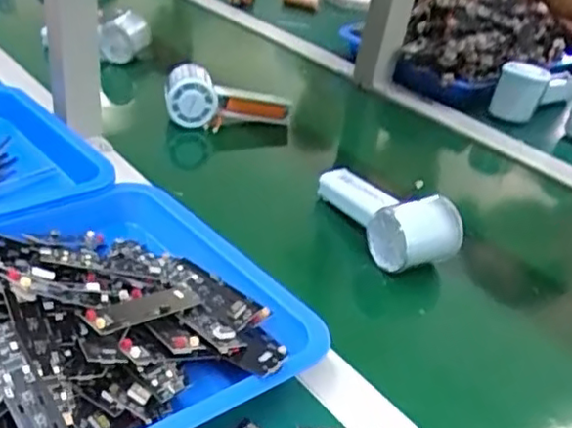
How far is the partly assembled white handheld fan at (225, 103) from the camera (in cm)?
76.6
